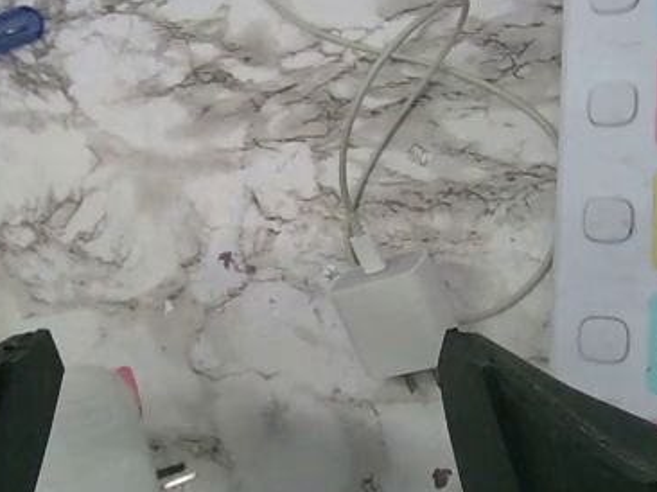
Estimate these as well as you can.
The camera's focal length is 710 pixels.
Query: How far is the spot at pixel column 234, row 103 from me, looking through this camera (centimetres)? Use a full sentence.
Result: The distance between the lens and the spot at pixel column 234, row 103 is 38.0 centimetres.
Query: How far is it from the spot at pixel column 621, row 245 over to the spot at pixel column 234, row 103 (centimetres)? Use a full sentence.
Result: The direct distance between the spot at pixel column 621, row 245 and the spot at pixel column 234, row 103 works out to 21.4 centimetres.
Query: Estimate, in the real 3D scene, the distance from the spot at pixel column 117, row 17 to the spot at pixel column 402, row 300. Measure in centimetres. Use a full sentence.
Result: From the spot at pixel column 117, row 17 to the spot at pixel column 402, row 300 it is 27.8 centimetres.
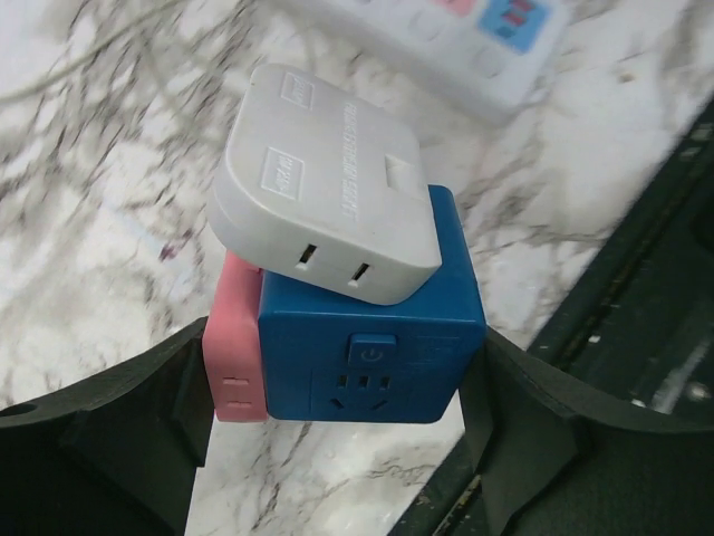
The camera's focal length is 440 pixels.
Query: How far is the spot at pixel column 286, row 342 from me, looking through this camera (centimetres)? Use a full sentence.
Result: The distance between the lens and the spot at pixel column 286, row 342 is 10.9 centimetres.
Query: How far is it from the spot at pixel column 94, row 213 over to the spot at pixel column 286, row 342 (centimetres)? Use a full sentence.
Result: The direct distance between the spot at pixel column 94, row 213 and the spot at pixel column 286, row 342 works out to 21.1 centimetres.
Query: Estimate, in the real 3D scene, the distance from the spot at pixel column 528, row 276 to the spot at pixel column 154, row 201. Measure in centimetres. Use a full sentence.
Result: From the spot at pixel column 528, row 276 to the spot at pixel column 154, row 201 it is 23.6 centimetres.
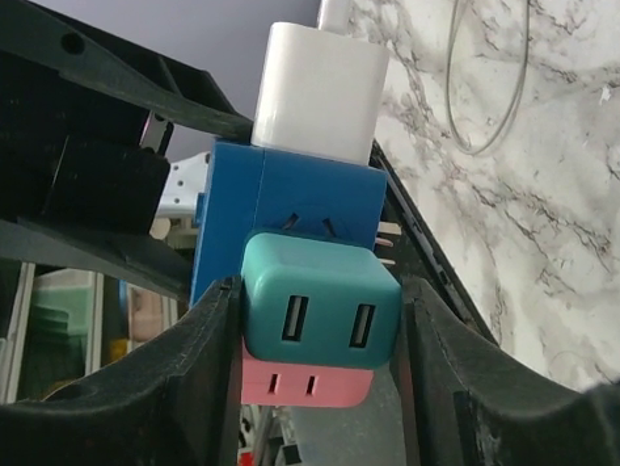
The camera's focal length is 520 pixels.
Query: How far is the spot at pixel column 410, row 176 from me, looking through this camera (centimetres)? Use a full sentence.
Result: The distance between the lens and the spot at pixel column 410, row 176 is 46.0 centimetres.
Query: How far is it from the spot at pixel column 410, row 176 over to the spot at pixel column 230, row 66 (centimetres)? Use a full sentence.
Result: The direct distance between the spot at pixel column 410, row 176 and the spot at pixel column 230, row 66 works out to 42.4 centimetres.
Query: Estimate, in the real 3D scene, the distance from the spot at pixel column 28, row 99 to the spot at pixel column 397, row 406. Measure in centimetres. Use a full sentence.
Result: From the spot at pixel column 28, row 99 to the spot at pixel column 397, row 406 it is 40.3 centimetres.
